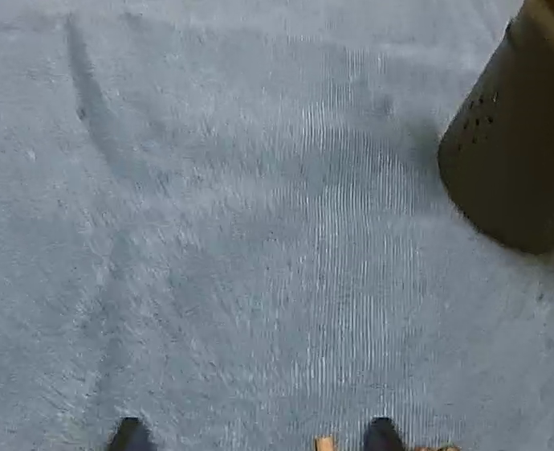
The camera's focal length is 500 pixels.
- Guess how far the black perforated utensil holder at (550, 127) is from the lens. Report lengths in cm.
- ~14.4 centimetres.
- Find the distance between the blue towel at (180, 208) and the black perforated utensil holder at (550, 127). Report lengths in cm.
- ~13.0 centimetres.
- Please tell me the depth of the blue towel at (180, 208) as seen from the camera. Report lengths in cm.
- ~17.1 centimetres.
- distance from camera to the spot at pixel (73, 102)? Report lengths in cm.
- ~19.1 centimetres.
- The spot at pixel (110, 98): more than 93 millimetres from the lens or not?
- Yes.
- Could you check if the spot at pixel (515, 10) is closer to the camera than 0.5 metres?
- Yes.
